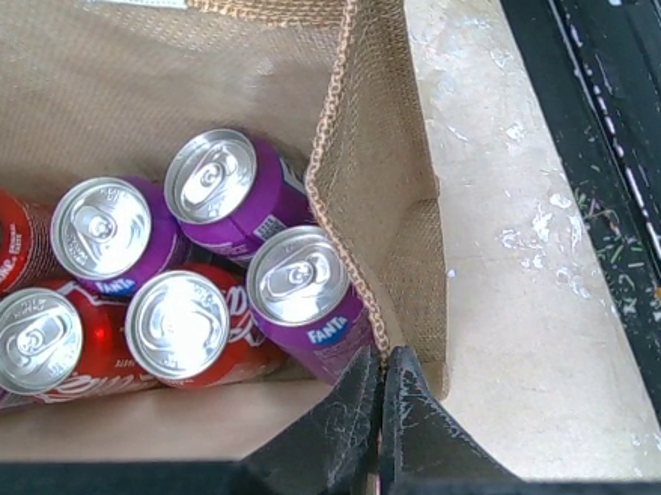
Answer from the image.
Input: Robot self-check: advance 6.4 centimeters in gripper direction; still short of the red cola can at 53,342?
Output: yes
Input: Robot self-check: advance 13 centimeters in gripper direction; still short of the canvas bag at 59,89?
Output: yes
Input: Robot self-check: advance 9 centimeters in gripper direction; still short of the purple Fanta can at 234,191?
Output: yes
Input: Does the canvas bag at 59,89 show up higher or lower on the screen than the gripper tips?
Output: higher
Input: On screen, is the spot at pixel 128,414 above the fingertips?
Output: no
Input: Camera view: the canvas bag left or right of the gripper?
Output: left
